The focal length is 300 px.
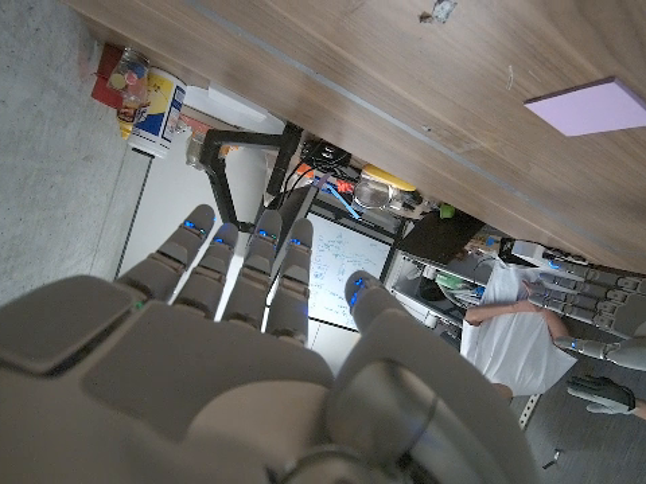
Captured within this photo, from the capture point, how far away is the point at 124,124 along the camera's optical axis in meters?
1.01

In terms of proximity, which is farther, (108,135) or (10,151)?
(108,135)

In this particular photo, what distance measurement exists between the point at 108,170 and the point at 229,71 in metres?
1.01

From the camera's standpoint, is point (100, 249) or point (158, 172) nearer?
point (100, 249)

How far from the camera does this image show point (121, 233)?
1.90m

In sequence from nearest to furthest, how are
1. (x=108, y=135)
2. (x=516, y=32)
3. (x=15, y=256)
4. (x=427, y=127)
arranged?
(x=516, y=32) → (x=427, y=127) → (x=15, y=256) → (x=108, y=135)

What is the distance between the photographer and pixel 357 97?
0.46m

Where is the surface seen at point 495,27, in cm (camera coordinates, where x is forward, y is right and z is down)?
(26.3, 14.0, -16.2)

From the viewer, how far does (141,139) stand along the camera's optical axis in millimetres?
802

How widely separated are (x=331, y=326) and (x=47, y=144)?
2468 millimetres

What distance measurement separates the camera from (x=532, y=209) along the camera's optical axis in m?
0.67

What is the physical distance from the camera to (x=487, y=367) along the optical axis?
1.88 metres

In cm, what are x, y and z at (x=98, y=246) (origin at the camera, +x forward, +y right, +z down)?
(143.6, -115.6, 2.3)

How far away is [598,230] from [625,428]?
5.757ft

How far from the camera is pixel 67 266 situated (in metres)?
1.06

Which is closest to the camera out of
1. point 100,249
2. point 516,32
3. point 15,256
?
point 516,32

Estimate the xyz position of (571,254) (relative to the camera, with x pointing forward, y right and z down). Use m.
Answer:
(0.944, 0.721, 0.036)

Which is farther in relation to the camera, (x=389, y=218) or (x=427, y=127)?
(x=389, y=218)

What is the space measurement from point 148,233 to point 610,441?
121.98 inches

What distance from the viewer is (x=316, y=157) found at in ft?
3.06

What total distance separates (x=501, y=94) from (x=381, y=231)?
2328 mm

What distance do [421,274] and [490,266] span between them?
0.64 meters

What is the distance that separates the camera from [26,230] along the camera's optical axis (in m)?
0.69
